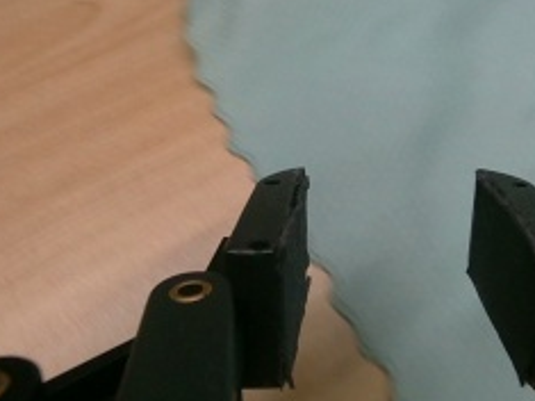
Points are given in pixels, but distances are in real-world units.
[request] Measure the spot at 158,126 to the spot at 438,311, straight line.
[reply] Best guess: 9.7 cm.
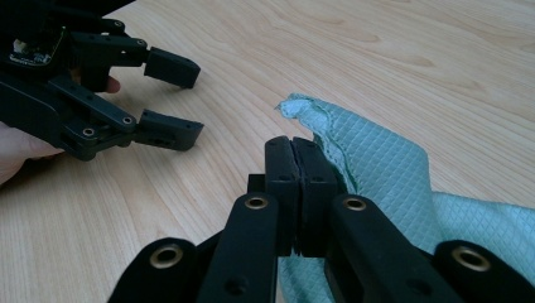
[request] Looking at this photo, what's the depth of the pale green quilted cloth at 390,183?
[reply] 10.9 cm, roughly.
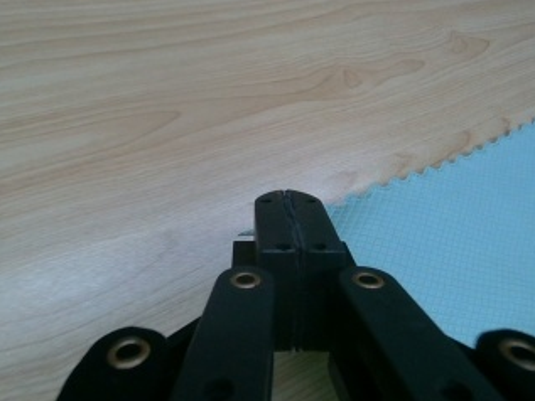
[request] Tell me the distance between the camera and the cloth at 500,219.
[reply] Maybe 18.8 cm.
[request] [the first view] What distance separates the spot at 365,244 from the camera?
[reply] About 13.3 cm from the camera.
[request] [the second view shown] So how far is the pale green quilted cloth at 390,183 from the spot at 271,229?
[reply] approx 6.7 cm
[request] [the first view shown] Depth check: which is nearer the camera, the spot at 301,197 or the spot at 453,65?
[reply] The spot at 301,197, I think.
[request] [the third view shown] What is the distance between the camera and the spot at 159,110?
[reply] Depth: 17.7 cm.
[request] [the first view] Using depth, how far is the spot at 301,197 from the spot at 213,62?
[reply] It comes to 8.9 cm.
